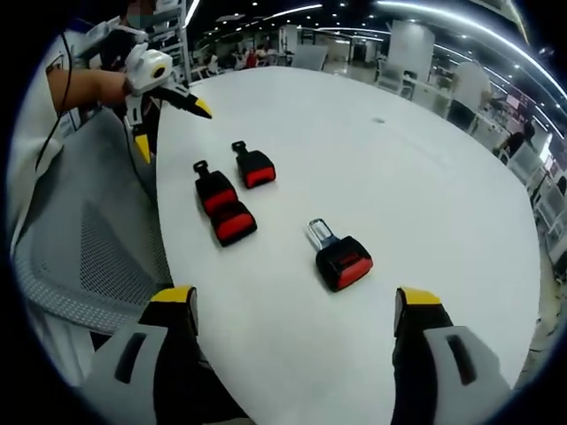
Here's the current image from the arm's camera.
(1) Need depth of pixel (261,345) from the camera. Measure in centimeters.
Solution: The depth is 14.8 centimeters.
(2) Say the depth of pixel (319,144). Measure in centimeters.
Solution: Somewhere near 38.5 centimeters.
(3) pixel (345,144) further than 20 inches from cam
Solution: no
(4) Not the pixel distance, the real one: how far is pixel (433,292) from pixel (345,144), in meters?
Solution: My estimate is 0.344 meters.
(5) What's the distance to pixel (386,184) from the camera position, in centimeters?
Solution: 31.3 centimeters from the camera.
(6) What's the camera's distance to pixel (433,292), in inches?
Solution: I'd say 6.8 inches.
